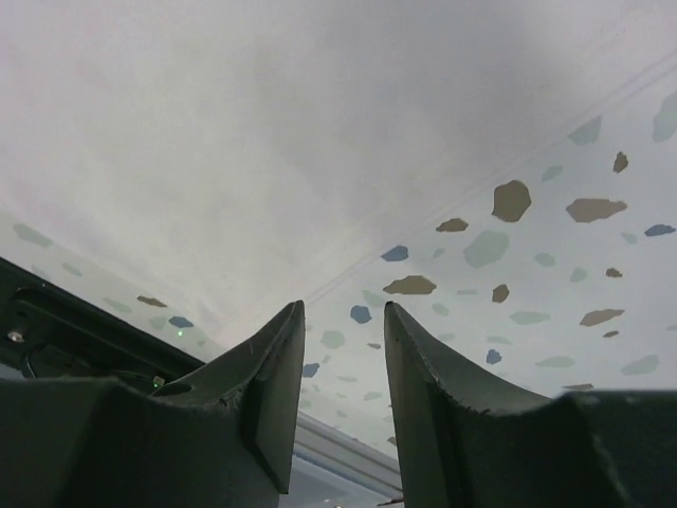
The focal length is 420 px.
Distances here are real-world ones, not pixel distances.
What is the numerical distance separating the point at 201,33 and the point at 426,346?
0.125 m

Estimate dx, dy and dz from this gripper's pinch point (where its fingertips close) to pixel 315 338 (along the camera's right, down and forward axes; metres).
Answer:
(-0.018, 0.030, 0.107)

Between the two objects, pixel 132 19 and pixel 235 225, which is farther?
pixel 235 225

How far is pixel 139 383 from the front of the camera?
0.890 feet

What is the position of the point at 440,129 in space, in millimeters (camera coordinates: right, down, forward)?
(35, -49, 154)

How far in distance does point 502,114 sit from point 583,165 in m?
0.040

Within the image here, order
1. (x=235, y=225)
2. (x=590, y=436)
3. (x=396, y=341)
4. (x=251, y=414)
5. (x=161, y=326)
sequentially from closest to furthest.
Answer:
1. (x=590, y=436)
2. (x=251, y=414)
3. (x=396, y=341)
4. (x=235, y=225)
5. (x=161, y=326)

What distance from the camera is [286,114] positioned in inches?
6.17

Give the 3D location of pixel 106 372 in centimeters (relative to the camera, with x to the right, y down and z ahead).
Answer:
(-15.9, 7.3, 27.1)

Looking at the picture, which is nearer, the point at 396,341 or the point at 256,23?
the point at 396,341

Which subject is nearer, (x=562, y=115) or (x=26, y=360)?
(x=562, y=115)

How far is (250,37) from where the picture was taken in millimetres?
138

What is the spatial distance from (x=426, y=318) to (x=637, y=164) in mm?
122

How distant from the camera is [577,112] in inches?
5.69

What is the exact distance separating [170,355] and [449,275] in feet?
0.650

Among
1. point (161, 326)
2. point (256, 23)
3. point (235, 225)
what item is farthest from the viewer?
point (161, 326)

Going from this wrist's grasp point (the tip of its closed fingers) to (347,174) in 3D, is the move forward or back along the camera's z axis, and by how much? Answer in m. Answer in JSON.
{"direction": "forward", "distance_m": 0.023}

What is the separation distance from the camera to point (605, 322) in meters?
0.219

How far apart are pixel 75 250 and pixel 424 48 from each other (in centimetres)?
20.4

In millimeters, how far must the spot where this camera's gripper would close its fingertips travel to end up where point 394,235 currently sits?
58

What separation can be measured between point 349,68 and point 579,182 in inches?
3.93

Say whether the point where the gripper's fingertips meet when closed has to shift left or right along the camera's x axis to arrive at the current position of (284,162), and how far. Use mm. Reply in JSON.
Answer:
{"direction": "left", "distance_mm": 25}

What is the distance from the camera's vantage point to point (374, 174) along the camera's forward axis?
0.171m

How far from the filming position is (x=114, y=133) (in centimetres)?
17.0

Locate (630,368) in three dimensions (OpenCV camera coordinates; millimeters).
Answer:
(169, 65, 245)

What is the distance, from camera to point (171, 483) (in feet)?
0.150

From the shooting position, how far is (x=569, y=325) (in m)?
0.224
